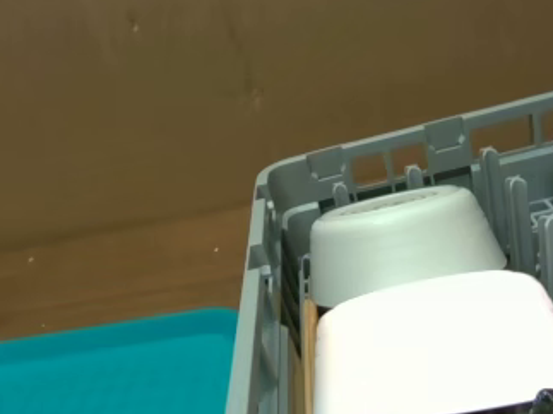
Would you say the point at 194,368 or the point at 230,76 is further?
the point at 230,76

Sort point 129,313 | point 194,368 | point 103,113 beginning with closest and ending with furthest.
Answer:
point 194,368
point 129,313
point 103,113

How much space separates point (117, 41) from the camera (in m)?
0.590

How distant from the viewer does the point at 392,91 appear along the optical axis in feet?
1.886

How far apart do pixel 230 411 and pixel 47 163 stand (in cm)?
54.3

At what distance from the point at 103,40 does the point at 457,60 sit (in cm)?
36.8

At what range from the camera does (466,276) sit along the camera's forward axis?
24.5 cm

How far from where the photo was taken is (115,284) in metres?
0.565

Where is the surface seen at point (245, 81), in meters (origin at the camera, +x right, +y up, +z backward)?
(-0.033, 0.133, -0.591)

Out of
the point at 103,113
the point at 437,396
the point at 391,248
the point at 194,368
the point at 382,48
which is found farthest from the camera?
the point at 103,113

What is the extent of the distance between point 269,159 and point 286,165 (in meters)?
0.182

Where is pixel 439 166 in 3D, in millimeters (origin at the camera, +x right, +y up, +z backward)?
(128, 32, -443)

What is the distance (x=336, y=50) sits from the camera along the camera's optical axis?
565 millimetres

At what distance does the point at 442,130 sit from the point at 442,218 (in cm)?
16.5

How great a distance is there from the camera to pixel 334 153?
0.447m

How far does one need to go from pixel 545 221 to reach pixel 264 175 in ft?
0.694

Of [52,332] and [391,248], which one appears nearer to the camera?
[391,248]

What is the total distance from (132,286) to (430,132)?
12.53 inches

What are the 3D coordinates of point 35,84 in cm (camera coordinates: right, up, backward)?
(-27.7, 14.0, -62.7)

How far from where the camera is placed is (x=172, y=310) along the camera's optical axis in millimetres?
489

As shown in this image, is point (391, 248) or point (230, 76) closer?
point (391, 248)

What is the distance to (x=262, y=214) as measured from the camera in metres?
0.375

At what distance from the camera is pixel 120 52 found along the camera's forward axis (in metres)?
0.595
